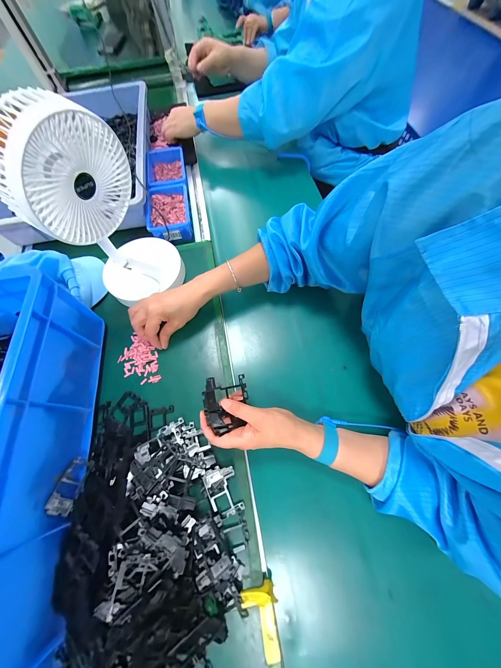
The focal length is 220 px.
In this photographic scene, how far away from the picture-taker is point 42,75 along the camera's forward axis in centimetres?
75.5

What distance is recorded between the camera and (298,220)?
0.385m

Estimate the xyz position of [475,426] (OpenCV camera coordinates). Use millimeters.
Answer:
(208, 85, 206)

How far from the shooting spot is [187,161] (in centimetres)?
64.5

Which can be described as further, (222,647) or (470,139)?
(222,647)

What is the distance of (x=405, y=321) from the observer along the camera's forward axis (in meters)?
0.251

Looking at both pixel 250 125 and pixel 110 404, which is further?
pixel 250 125

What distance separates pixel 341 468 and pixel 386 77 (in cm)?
93.3

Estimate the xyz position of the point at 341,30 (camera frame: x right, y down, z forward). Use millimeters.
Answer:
(177, -591, 434)

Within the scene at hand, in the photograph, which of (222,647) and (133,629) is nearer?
(133,629)

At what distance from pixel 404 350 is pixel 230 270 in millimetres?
294

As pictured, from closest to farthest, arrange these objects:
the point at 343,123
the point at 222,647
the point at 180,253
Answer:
the point at 222,647 → the point at 180,253 → the point at 343,123

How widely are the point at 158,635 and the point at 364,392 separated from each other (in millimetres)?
400

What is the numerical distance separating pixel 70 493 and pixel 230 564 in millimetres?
233

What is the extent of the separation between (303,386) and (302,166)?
61.1cm

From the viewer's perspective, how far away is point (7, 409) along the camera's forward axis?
250mm

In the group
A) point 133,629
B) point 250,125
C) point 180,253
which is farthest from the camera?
point 250,125

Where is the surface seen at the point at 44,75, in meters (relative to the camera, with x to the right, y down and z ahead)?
(-0.701, -0.880, 0.758)

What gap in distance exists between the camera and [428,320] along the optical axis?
0.745 ft

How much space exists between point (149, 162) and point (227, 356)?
582mm

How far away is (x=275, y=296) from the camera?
466 mm

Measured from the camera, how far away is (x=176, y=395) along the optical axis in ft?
1.265

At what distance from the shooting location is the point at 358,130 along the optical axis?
657 mm
